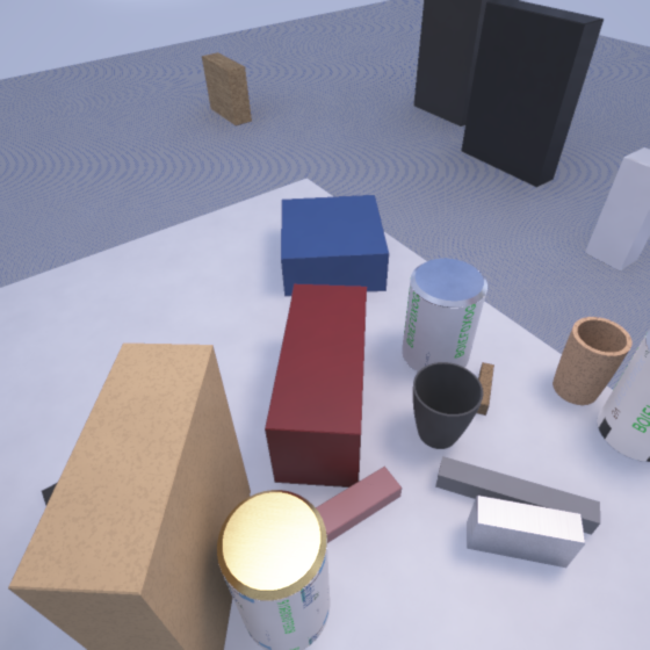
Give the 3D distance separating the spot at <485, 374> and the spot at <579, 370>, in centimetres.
9

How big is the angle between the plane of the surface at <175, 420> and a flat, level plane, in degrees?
0

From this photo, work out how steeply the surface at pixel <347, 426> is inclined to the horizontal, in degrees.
1

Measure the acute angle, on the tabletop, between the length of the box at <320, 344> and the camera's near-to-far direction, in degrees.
6

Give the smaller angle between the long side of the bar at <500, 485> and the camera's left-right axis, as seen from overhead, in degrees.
20

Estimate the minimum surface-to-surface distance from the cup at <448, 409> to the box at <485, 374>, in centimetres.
2

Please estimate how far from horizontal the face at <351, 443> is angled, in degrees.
90

